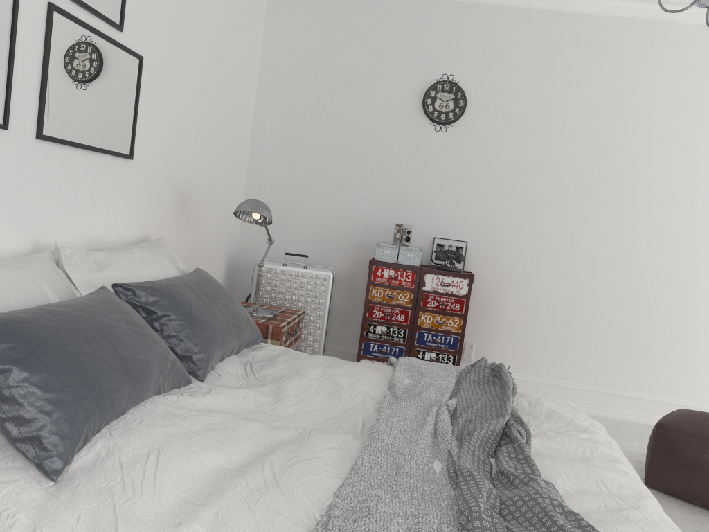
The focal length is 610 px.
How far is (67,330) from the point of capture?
167cm

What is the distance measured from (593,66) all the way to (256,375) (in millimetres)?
3444

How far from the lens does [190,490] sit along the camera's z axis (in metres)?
1.50

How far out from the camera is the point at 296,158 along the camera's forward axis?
474cm

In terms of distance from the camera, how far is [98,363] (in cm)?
167

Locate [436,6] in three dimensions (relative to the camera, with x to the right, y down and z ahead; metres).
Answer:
(0.61, -1.92, 4.54)

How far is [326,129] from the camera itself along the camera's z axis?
470 centimetres

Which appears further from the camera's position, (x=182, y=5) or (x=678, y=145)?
(x=678, y=145)

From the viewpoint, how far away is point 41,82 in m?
2.22

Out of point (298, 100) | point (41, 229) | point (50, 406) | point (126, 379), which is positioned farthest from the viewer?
point (298, 100)

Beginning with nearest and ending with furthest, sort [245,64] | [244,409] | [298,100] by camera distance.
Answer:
[244,409] < [245,64] < [298,100]

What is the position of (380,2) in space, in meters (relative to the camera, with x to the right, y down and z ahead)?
(0.19, -1.97, 4.59)

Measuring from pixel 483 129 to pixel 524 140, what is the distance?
1.02ft

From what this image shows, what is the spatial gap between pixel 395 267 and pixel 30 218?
2.63 m

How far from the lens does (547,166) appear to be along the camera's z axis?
14.9 ft

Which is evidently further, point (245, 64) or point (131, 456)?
point (245, 64)

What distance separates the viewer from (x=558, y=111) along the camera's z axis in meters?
4.49

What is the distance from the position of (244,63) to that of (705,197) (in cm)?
344

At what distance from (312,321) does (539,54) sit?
8.41 ft

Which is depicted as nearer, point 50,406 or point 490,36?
point 50,406

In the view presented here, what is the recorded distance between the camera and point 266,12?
4694mm

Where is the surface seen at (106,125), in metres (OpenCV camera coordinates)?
(-1.08, -0.61, 2.68)

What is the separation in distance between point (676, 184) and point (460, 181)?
5.06 ft
